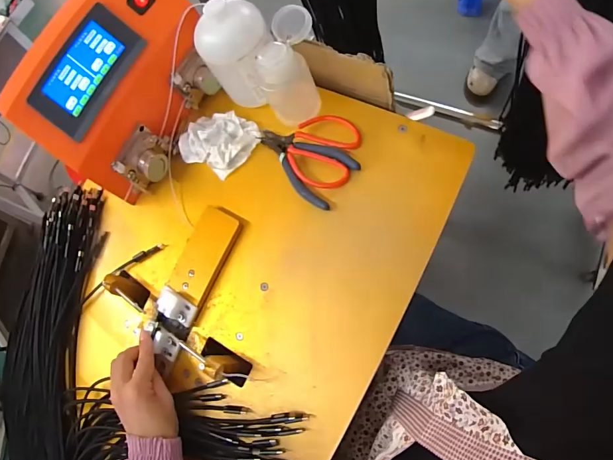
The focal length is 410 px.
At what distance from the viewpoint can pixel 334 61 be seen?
0.416m

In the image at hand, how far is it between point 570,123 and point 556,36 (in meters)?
0.066

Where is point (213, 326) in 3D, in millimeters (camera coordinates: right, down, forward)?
(-103, 105, 428)

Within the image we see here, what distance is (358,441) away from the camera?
18.76 inches

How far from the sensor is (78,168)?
0.411 metres

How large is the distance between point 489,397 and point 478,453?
4.1 centimetres

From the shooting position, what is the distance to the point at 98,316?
19.05 inches

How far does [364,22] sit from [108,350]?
75.3 centimetres

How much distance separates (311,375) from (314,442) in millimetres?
70

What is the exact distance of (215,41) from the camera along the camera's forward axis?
1.272ft

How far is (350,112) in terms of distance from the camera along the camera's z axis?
457 millimetres

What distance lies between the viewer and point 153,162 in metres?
0.457

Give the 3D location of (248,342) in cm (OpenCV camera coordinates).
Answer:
(-6.3, 11.6, 41.1)

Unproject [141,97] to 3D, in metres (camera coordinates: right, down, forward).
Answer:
(-0.203, -0.147, 0.440)

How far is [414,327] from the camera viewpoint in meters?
0.609

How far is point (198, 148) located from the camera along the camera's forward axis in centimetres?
48.1

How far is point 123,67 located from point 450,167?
38.2 centimetres
